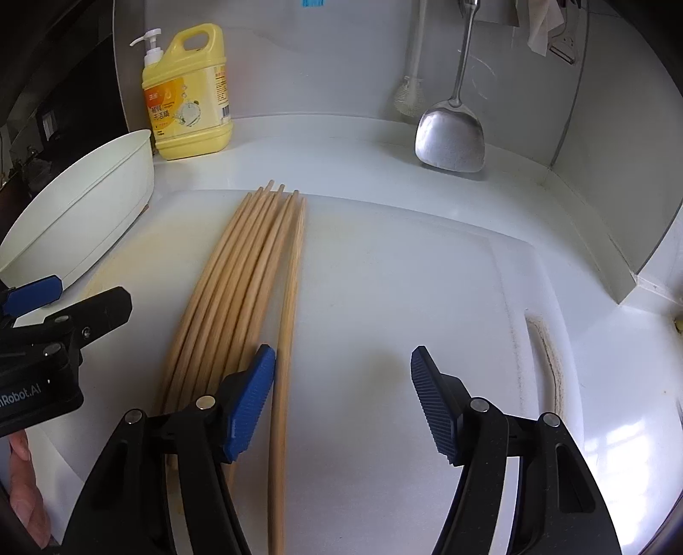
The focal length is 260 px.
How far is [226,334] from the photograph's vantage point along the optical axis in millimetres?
129

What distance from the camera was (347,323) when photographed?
0.14 metres

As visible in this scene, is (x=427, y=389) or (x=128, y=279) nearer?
(x=427, y=389)

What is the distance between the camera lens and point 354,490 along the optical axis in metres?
0.09

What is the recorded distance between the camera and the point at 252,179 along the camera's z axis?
0.27 meters

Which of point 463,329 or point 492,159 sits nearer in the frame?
point 463,329

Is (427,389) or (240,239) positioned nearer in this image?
(427,389)

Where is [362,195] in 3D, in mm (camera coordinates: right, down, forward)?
(19, -94, 249)

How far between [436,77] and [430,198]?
21.0 cm

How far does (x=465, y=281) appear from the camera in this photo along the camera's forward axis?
0.17 m

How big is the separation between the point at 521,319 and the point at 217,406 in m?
0.18

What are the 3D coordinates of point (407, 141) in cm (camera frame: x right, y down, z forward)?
(9.8, -23.0, 35.0)

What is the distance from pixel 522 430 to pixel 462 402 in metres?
0.03

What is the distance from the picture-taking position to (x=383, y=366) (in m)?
0.13

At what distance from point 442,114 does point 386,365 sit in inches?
11.87

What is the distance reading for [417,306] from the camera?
6.00 inches

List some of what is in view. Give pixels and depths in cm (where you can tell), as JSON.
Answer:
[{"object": "white brush", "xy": [410, 98], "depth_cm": 29.0}, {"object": "yellow detergent bottle", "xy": [192, 98], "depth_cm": 25.0}, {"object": "metal spatula", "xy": [448, 137], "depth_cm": 26.8}, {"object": "white cutting board", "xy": [406, 278], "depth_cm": 16.6}, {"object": "white bowl", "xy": [86, 205]}]

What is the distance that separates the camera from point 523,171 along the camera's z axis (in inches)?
13.28
